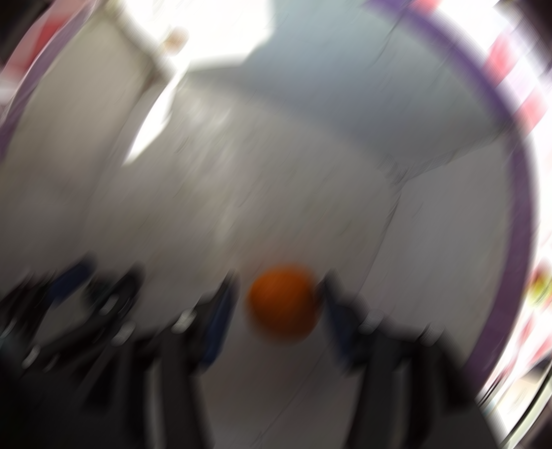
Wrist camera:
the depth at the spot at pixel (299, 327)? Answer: About 10.6 cm.
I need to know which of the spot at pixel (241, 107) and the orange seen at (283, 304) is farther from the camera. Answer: The spot at pixel (241, 107).
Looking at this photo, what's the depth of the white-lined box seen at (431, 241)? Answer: About 9.1 cm.
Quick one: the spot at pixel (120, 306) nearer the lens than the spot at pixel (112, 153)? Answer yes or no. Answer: Yes.
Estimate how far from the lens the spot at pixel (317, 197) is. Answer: About 14.0 cm.
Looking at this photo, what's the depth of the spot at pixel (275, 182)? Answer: About 13.9 cm.
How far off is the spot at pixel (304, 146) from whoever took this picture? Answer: About 13.9 cm.
